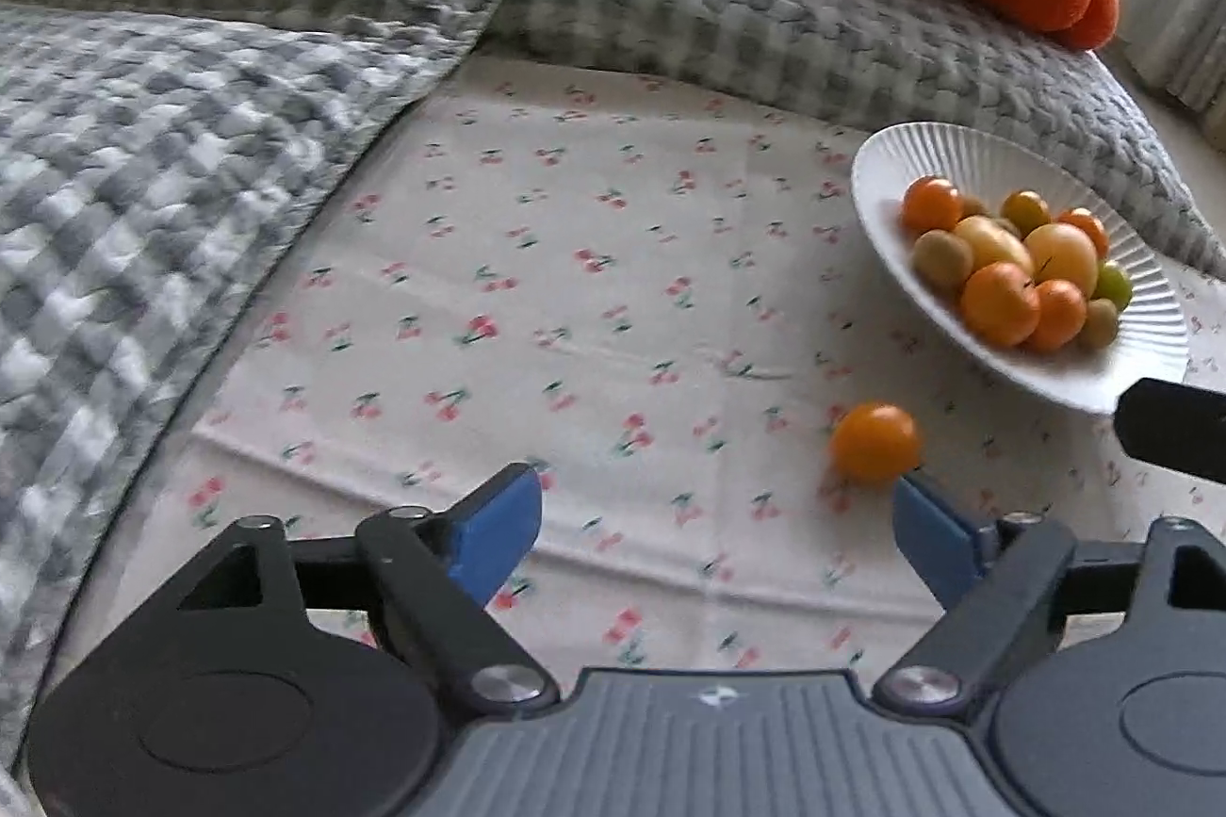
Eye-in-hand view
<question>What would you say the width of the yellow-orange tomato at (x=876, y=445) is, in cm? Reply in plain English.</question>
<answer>For the yellow-orange tomato at (x=876, y=445), the width is 3.6 cm.</answer>
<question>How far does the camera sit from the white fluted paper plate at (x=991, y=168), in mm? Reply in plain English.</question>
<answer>The distance from the camera to the white fluted paper plate at (x=991, y=168) is 407 mm.</answer>
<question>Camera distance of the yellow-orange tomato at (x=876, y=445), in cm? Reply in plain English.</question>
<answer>From the viewpoint of this photo, the yellow-orange tomato at (x=876, y=445) is 26.0 cm away.</answer>
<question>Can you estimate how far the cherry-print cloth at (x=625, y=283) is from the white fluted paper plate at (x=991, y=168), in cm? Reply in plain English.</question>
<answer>A string stretched from the white fluted paper plate at (x=991, y=168) to the cherry-print cloth at (x=625, y=283) would measure 24.5 cm.</answer>
